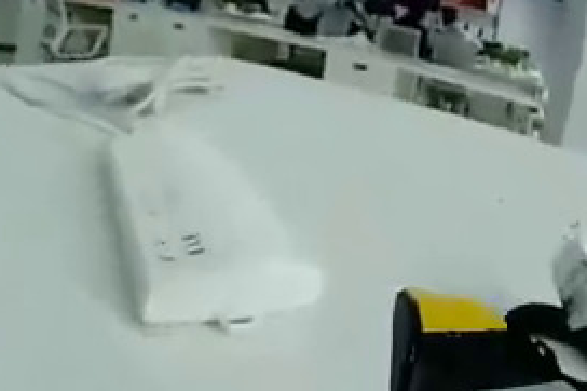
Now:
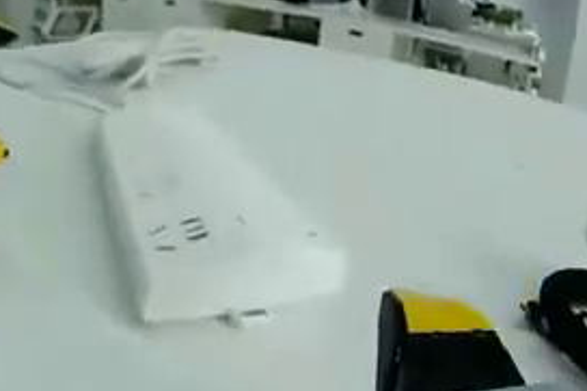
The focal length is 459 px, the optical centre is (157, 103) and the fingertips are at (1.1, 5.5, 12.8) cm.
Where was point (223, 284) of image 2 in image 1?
[216, 293]
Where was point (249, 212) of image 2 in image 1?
[243, 230]
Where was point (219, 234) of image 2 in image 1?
[214, 248]
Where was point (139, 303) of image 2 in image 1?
[139, 310]
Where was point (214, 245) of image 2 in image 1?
[210, 258]
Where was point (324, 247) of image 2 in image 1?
[310, 264]
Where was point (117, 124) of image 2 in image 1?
[126, 146]
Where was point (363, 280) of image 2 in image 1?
[345, 295]
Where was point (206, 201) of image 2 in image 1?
[204, 219]
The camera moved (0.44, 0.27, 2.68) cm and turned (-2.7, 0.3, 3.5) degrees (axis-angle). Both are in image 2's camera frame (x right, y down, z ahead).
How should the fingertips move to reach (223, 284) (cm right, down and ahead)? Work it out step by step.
Same point in image 1: (216, 293)
Lens distortion: too large to triangulate
Depth by eye ≈ 17.1 cm
Right of the camera ≈ 2.6 cm
Down from the camera ≈ 7.2 cm
Offset = (right, down, depth) - fingertips = (2.6, 7.2, 17.1) - (1.1, 5.5, 12.8) = (1.5, 1.7, 4.3) cm
Between the fingers? no
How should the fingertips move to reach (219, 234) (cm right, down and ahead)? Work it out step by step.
Same point in image 1: (214, 248)
Lens distortion: too large to triangulate
Depth by eye ≈ 18.7 cm
Right of the camera ≈ 2.6 cm
Down from the camera ≈ 5.5 cm
Offset = (right, down, depth) - fingertips = (2.6, 5.5, 18.7) - (1.1, 5.5, 12.8) = (1.5, 0.0, 5.9) cm
Between the fingers? no
